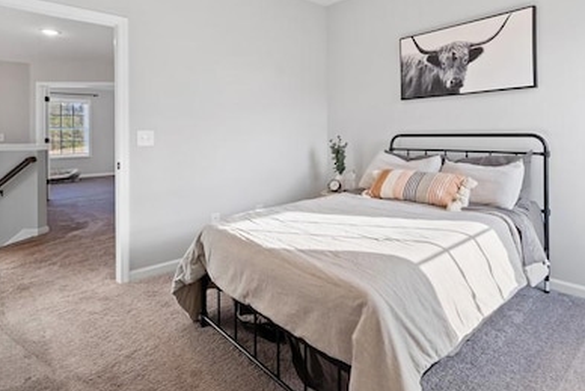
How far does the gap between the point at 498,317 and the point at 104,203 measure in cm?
660

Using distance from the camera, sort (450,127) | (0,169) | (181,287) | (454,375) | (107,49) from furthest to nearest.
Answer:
(107,49) > (0,169) > (450,127) > (181,287) > (454,375)

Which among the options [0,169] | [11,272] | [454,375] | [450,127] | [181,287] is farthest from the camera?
[0,169]

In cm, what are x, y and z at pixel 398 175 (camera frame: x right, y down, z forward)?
(87, -17, 284)

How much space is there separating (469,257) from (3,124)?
8.16 meters

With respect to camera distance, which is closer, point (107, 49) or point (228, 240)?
point (228, 240)

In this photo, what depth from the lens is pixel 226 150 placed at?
3.82m

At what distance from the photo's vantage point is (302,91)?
428cm

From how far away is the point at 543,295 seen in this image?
8.52 feet

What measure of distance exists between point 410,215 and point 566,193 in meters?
1.28

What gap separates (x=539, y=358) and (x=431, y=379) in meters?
0.64

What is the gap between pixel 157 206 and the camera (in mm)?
3494

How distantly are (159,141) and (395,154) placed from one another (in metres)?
2.18

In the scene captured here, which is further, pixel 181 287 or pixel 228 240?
pixel 181 287

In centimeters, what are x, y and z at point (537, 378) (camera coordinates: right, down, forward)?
(123, 89, 179)

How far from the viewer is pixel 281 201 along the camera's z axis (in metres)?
4.34

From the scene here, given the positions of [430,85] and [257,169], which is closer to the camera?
[430,85]

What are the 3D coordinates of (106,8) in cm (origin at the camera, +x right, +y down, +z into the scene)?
(-147, -154, 305)

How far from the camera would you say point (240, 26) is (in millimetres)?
3700

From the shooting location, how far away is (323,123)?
4536mm

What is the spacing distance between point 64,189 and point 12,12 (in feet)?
16.4

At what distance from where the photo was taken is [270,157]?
4.15 m

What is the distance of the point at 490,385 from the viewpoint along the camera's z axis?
5.86ft
